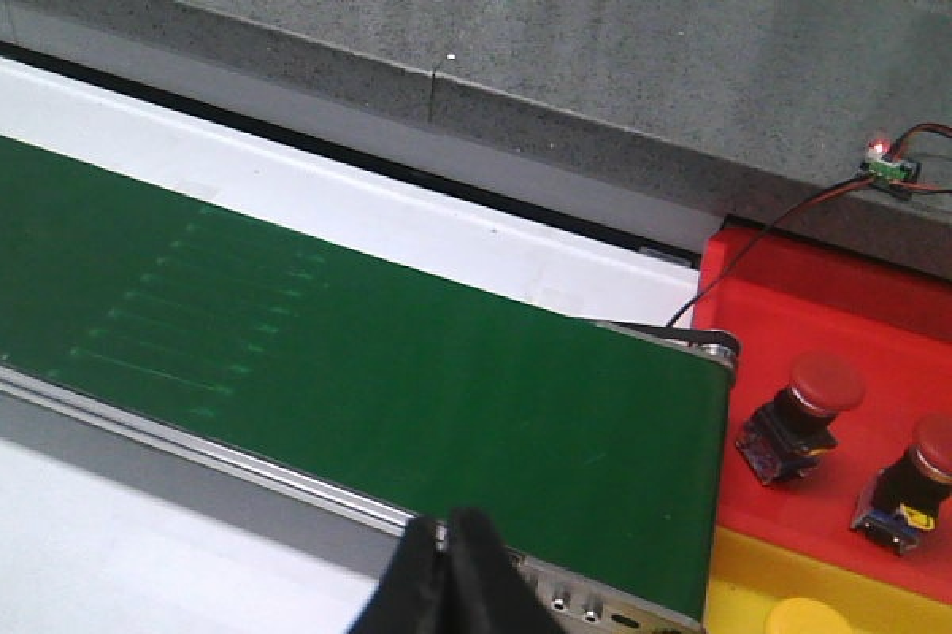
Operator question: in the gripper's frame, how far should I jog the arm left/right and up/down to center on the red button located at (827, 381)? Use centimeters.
The alignment correction needed for the red button located at (827, 381) in the end effector's frame is 19.4 centimeters to the right and 8.0 centimeters down.
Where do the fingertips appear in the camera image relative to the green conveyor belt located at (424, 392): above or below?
In the camera image, the fingertips are below the green conveyor belt located at (424, 392).
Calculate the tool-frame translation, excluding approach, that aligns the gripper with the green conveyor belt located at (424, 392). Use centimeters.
Move the gripper 1.2 centimeters to the left and 7.7 centimeters down.
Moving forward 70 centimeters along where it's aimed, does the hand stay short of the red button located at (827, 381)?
No
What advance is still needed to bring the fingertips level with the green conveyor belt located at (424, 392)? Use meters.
Around 0.254 meters to go.
